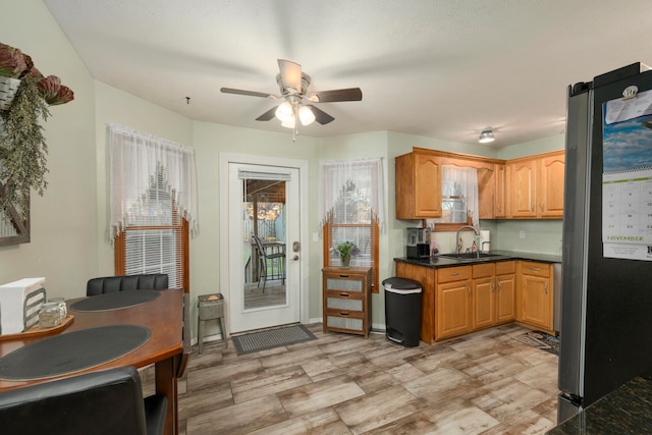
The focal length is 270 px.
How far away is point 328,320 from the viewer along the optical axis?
3.44 metres

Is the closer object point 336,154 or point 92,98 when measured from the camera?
point 92,98

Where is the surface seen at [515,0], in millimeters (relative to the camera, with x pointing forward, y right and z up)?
(1455, 1011, 1155)

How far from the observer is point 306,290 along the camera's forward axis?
3.75 m

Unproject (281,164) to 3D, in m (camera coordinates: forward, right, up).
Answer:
(3.62, -0.59, 0.70)

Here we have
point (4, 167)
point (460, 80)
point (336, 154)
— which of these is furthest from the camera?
point (336, 154)

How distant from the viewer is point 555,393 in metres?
2.22

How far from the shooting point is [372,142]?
3.62 meters

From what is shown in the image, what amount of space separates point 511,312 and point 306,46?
3.98 m

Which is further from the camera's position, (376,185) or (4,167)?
(376,185)

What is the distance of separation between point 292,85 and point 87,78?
5.39 feet

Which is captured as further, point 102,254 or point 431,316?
point 431,316

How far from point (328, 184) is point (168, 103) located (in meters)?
2.01

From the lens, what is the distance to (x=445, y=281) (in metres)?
3.12

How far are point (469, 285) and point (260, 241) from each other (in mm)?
2660

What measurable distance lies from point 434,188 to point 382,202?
0.68 m

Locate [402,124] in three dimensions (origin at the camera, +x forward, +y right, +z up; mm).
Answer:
(3371, 948, 1143)

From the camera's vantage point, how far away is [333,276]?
134 inches

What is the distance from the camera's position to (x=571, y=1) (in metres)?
1.45

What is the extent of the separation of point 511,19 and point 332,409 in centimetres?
284

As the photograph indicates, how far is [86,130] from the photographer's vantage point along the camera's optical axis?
206cm

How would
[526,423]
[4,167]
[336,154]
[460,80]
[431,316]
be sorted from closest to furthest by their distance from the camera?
[4,167], [526,423], [460,80], [431,316], [336,154]

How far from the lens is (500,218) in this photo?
14.0 ft
